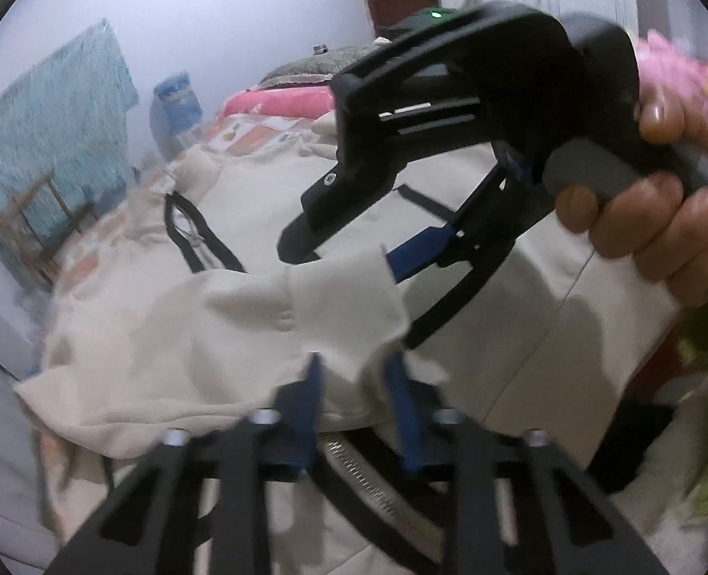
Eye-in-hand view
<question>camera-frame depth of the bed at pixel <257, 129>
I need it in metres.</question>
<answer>Close to 0.511 m.</answer>
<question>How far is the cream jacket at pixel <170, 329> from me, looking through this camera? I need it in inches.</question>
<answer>Its depth is about 8.2 in.</answer>
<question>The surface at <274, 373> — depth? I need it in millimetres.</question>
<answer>Around 153 mm.</answer>
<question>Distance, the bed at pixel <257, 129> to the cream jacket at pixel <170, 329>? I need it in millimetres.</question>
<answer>462 mm or so.</answer>
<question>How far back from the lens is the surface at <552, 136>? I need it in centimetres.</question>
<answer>Looks like 7.6 cm.</answer>
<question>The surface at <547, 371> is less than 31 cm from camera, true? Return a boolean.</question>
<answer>True</answer>
